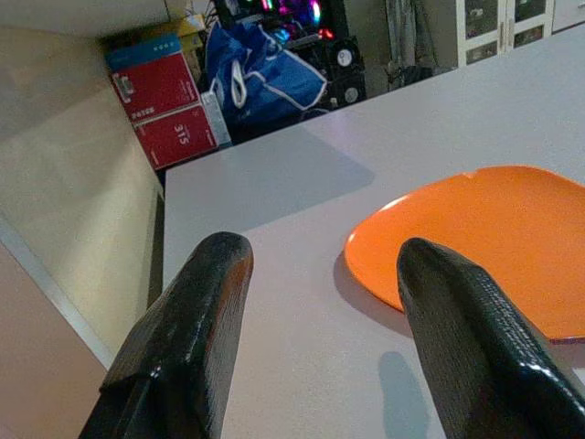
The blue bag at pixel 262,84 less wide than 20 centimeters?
No
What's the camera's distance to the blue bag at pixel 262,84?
0.878 meters
